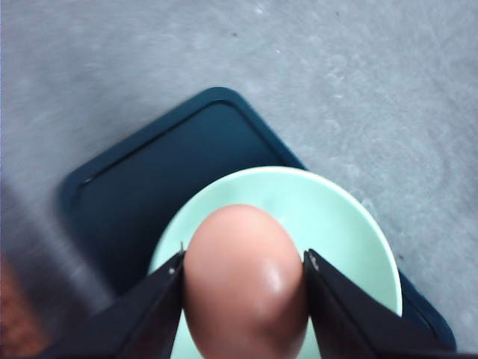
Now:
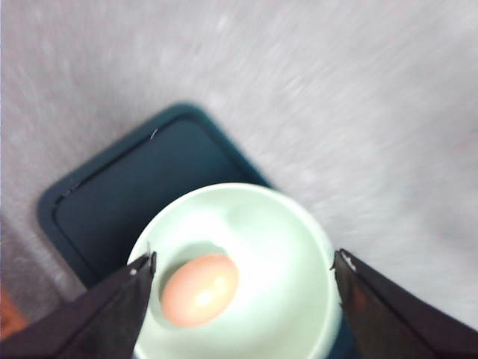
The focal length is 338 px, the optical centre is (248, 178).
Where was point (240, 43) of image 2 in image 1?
[279, 30]
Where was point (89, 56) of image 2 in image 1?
[120, 38]
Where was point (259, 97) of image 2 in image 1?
[299, 85]
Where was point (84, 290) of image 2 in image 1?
[109, 285]
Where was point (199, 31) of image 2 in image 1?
[235, 16]
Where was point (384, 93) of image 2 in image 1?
[433, 85]
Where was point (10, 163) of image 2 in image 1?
[31, 145]
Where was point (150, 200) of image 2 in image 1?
[181, 189]
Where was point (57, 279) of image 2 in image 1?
[77, 272]
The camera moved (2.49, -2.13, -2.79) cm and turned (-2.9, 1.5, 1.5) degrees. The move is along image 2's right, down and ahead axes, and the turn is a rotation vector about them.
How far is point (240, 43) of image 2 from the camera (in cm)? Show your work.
Match in image 1: (279, 30)
Lens distortion: small
Corrected for the turn = (279, 30) rotated by (2.9, -1.5, -1.5) degrees = (267, 9)
Shift in y = 9 - 43 = -34 px
Pixels from centre = 9 - 178 = -169 px
Depth = (focal length * move down - pixels from centre * move ahead) / shift = (338 * (-2.13) - (-169) * (-2.79)) / (-34) = (-719.94 - 471.51) / (-34) = -1191.45 / (-34) = 35.0 cm
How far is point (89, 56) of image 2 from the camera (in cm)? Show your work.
Match in image 1: (120, 38)
Lens distortion: small
Corrected for the turn = (120, 38) rotated by (2.9, -1.5, -1.5) degrees = (103, 20)
Shift in y = 20 - 56 = -36 px
Pixels from centre = 20 - 178 = -158 px
Depth = (focal length * move down - pixels from centre * move ahead) / shift = (338 * (-2.13) - (-158) * (-2.79)) / (-36) = (-719.94 - 440.82) / (-36) = -1160.76 / (-36) = 32.2 cm
